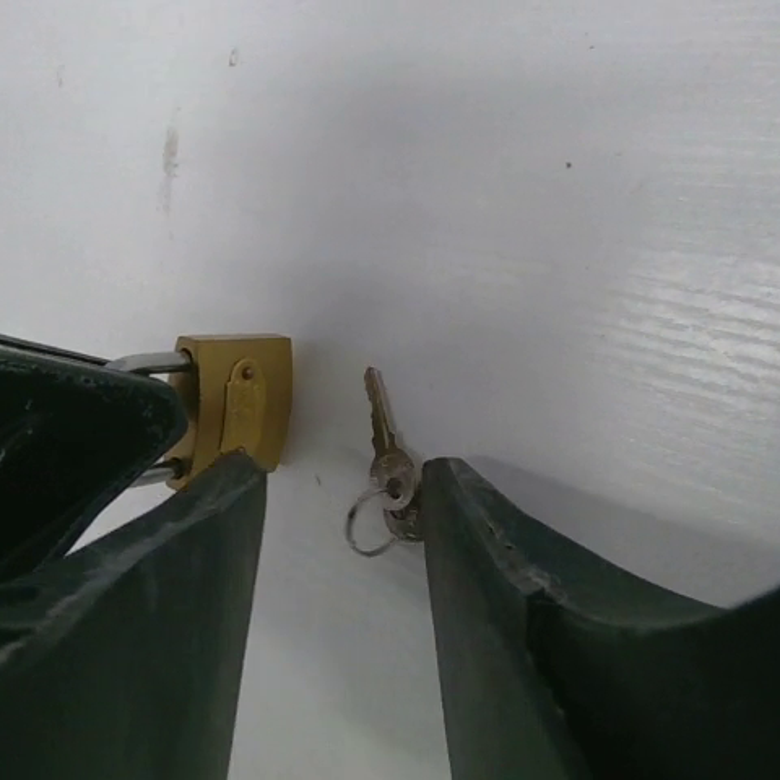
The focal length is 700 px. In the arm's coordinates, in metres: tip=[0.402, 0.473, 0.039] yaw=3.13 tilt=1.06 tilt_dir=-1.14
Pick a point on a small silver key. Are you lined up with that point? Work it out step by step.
Small silver key: at (377, 426)
Spot straight below the gripper: (396, 466)
Error right in the image ≈ -0.005 m
Error up in the image ≈ 0.010 m
Image right, in the arm's axes = (cos(yaw), sin(yaw)) = (cos(3.13), sin(3.13)) = (-1.000, 0.012)
Image up, in the arm's axes = (-sin(yaw), cos(yaw)) = (-0.012, -1.000)
Move = error right * image right + error up * image up = -0.005 * (-1.000, 0.012) + 0.010 * (-0.012, -1.000) = (0.005, -0.010) m
Target = tip + move = (0.402, 0.473) + (0.005, -0.010) = (0.407, 0.463) m
Distance to move = sqrt(0.005^2 + (-0.010)^2) = 0.011 m
Lined up (within 0.02 m)? 0.011 < 0.02, so yes
